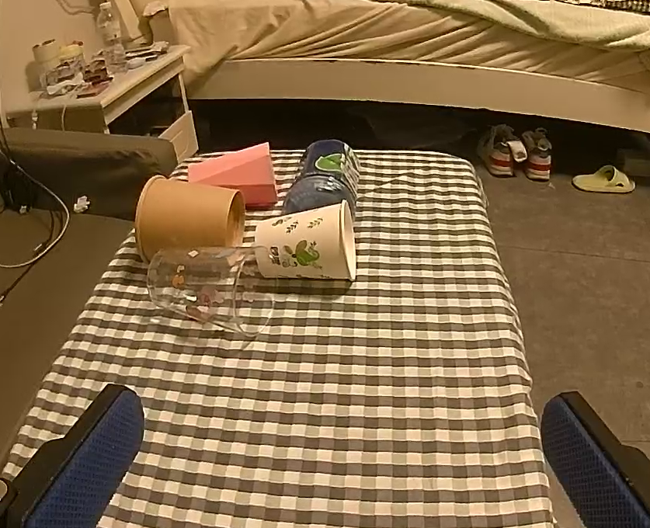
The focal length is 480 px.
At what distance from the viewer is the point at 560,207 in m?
1.40

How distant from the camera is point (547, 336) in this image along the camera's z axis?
1.01 metres

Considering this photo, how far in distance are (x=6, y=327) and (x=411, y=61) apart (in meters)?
1.27

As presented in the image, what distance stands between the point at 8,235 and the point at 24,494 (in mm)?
1051

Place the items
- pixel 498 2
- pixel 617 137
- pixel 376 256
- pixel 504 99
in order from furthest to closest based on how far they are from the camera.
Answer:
pixel 617 137 > pixel 504 99 > pixel 498 2 > pixel 376 256

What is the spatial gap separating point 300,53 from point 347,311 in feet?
4.06

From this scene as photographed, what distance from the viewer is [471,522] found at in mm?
261

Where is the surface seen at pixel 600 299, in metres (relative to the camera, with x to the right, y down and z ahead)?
(0.709, 0.095, 1.088)

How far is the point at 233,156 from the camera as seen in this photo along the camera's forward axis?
52.5 cm

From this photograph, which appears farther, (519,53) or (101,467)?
(519,53)

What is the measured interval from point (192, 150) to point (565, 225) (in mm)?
1245

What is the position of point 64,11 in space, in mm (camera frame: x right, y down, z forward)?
(-868, -818, 1239)

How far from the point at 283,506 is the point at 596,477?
9.67 inches

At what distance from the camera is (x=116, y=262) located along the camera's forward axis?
0.48m

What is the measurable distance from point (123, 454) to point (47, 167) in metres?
1.03

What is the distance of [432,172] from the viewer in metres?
0.58

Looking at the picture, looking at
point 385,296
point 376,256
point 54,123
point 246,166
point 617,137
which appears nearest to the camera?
point 385,296

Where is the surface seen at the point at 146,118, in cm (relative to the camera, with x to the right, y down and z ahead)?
(-57.4, -46.0, 140.5)

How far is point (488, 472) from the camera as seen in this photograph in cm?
28.7

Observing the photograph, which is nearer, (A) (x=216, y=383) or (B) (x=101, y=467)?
(B) (x=101, y=467)

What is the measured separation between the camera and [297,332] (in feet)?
1.31

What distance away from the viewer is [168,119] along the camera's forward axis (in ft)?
4.91

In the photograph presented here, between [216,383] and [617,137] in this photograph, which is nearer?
[216,383]
